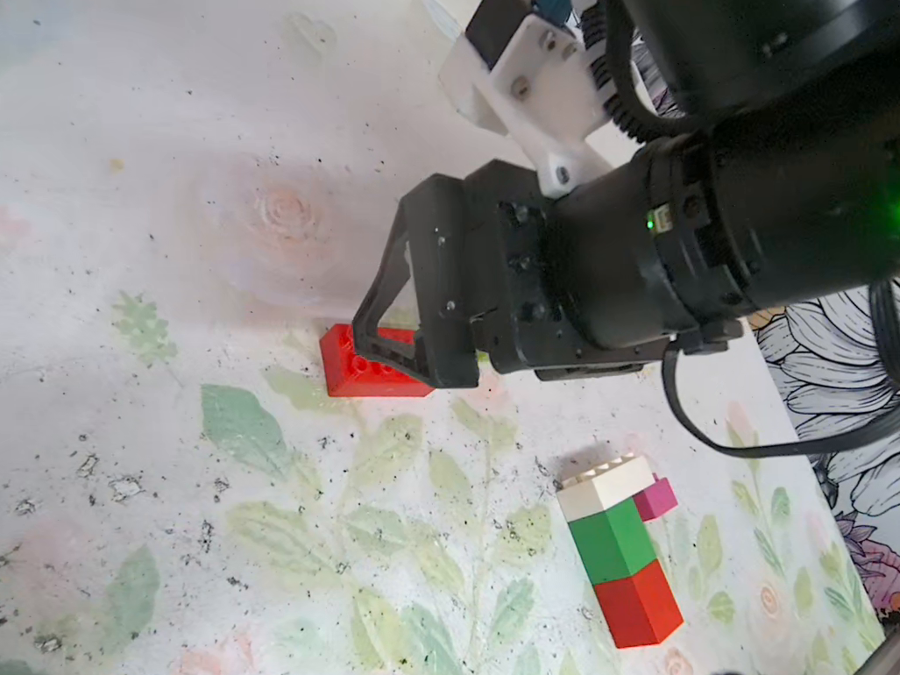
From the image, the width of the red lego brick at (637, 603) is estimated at 0.043 m.
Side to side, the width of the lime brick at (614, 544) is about 0.043 m.
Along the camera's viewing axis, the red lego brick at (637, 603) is 0.353 m out.
